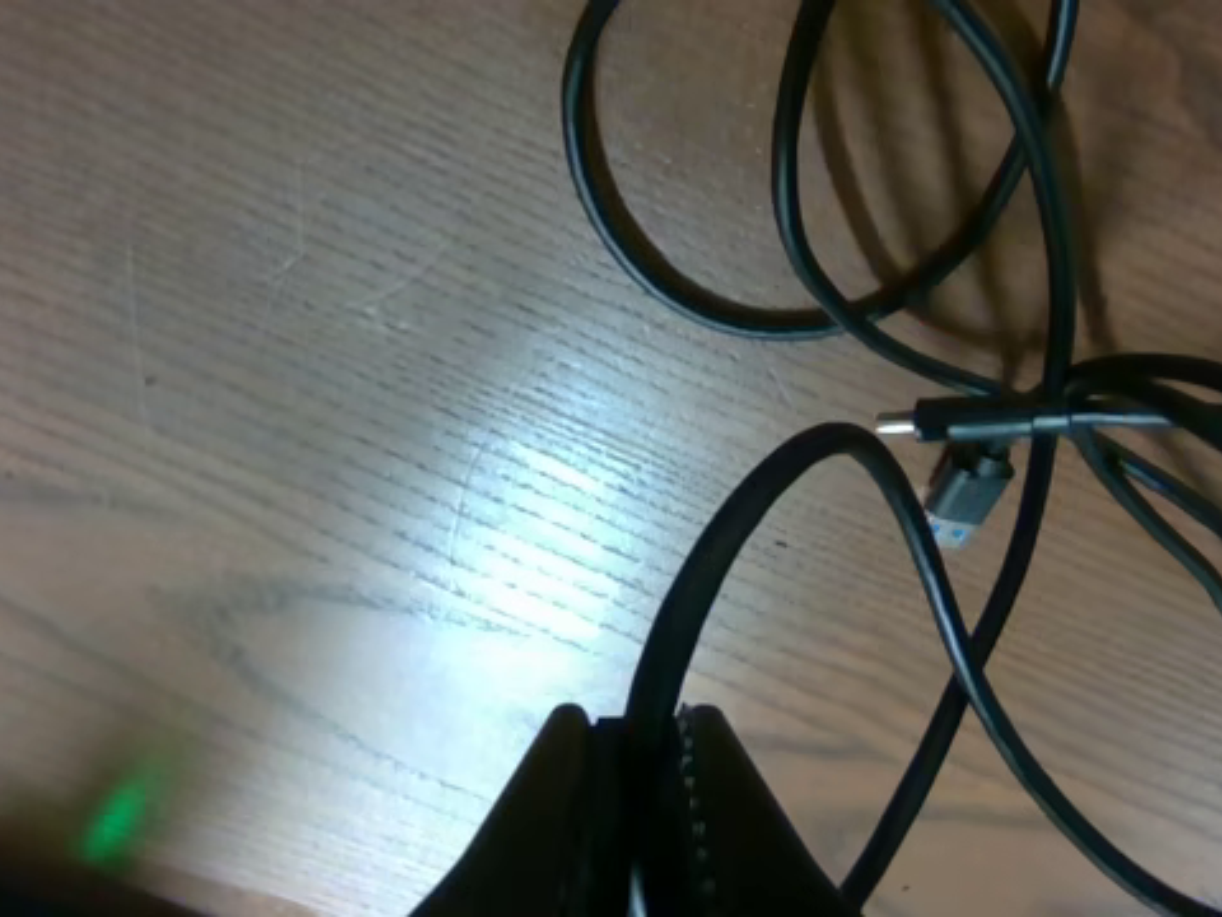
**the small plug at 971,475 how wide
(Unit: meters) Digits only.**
0.016

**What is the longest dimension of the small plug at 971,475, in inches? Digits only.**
1.0

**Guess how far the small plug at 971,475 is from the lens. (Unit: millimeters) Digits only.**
193

